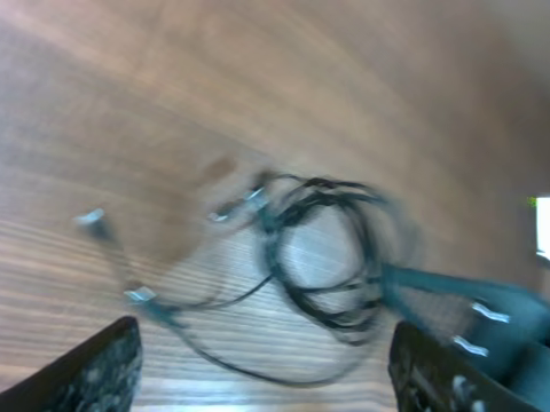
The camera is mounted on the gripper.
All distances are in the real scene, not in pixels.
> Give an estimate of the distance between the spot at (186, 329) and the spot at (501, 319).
Taking depth into account, the spot at (186, 329) and the spot at (501, 319) are 23.9 cm apart.
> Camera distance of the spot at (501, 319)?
The depth of the spot at (501, 319) is 19.1 cm.
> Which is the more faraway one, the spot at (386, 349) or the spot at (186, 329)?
Comparing the spot at (386, 349) with the spot at (186, 329), the object at greater depth is the spot at (386, 349).
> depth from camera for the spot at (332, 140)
The estimated depth of the spot at (332, 140) from the camera is 41.9 cm.
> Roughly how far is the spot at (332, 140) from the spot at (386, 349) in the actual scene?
distance from the spot at (332, 140) to the spot at (386, 349) is roughly 29.3 cm
